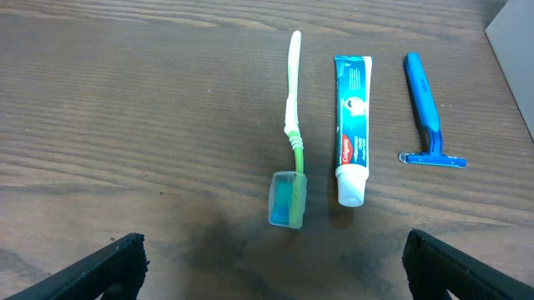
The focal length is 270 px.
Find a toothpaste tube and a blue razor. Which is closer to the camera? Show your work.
Toothpaste tube: pixel (353, 66), depth ≈ 23.3 cm
Blue razor: pixel (432, 157), depth ≈ 19.3 cm
Compare the depths: 19.3 < 23.3
Closer to the camera: blue razor
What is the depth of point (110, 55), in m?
0.261
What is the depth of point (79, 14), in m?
0.293
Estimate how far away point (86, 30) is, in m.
0.280
